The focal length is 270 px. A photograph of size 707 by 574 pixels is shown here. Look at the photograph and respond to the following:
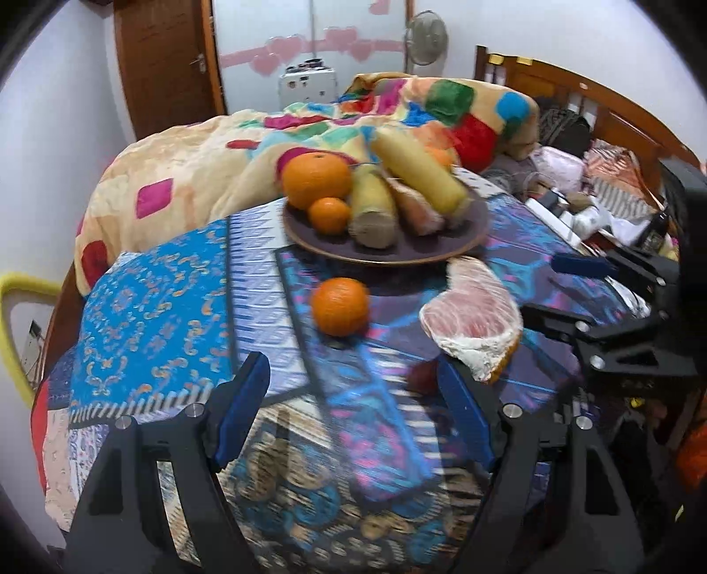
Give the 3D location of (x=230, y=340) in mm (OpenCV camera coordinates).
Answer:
(-85, 38, 171)

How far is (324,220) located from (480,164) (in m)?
0.526

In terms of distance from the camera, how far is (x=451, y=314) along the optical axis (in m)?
0.118

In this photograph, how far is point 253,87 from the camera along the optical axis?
1.449 meters

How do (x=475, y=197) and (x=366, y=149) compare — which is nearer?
(x=475, y=197)

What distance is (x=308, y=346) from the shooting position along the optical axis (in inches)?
6.48

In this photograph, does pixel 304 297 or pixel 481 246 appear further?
pixel 481 246

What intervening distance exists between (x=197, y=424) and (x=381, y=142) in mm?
238

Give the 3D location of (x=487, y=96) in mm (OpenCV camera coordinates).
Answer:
(331, -469, 495)

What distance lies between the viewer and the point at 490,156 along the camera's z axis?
1.770ft

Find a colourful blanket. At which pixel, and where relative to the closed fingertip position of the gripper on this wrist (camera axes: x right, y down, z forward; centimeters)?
[212,159], offset (-28.8, -29.0, 32.7)

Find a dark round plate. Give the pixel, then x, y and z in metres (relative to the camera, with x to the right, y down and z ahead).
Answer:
[464,241], at (0.088, -0.035, 0.202)

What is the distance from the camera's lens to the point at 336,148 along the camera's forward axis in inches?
19.93

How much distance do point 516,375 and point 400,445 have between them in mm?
82

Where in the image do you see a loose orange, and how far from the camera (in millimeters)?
[340, 307], 154 millimeters

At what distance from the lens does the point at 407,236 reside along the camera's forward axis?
226mm

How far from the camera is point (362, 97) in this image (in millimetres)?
928

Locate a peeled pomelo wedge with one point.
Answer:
(471, 316)

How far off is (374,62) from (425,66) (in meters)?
0.394

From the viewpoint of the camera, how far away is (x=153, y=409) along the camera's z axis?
131 millimetres

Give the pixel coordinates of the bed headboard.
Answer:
(588, 102)

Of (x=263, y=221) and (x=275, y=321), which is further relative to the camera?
(x=263, y=221)
